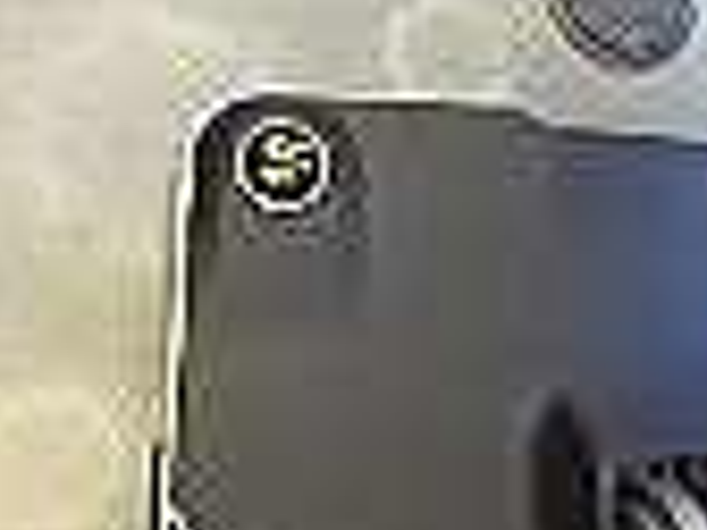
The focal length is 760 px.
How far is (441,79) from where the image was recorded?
0.849 metres

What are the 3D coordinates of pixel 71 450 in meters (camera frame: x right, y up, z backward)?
(-0.252, -0.170, -0.733)

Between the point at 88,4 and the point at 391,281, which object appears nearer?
the point at 391,281

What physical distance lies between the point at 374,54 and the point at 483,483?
55.3 centimetres

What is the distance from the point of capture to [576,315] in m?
0.489

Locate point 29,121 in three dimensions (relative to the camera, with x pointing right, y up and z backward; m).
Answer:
(-0.302, 0.134, -0.790)

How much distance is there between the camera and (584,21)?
878 mm

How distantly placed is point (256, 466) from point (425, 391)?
3.97 inches

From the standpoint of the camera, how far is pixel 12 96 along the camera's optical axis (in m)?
0.794

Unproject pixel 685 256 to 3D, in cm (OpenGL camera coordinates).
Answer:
(23.8, 0.7, -52.1)

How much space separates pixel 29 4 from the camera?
0.812 meters

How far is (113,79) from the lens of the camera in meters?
0.805

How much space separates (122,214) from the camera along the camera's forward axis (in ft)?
2.557

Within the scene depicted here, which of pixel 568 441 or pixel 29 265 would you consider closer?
pixel 568 441

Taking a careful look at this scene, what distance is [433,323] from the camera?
1.469ft

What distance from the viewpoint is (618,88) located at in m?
0.872

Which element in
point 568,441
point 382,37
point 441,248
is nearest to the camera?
point 568,441

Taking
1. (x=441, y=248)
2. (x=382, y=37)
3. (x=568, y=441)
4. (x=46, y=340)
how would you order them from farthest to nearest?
(x=382, y=37), (x=46, y=340), (x=441, y=248), (x=568, y=441)

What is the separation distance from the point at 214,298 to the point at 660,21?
707mm

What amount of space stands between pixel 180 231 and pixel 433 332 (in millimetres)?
158

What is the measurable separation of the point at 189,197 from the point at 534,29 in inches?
22.30

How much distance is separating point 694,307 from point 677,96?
0.465 metres

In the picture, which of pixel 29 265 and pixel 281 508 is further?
pixel 29 265
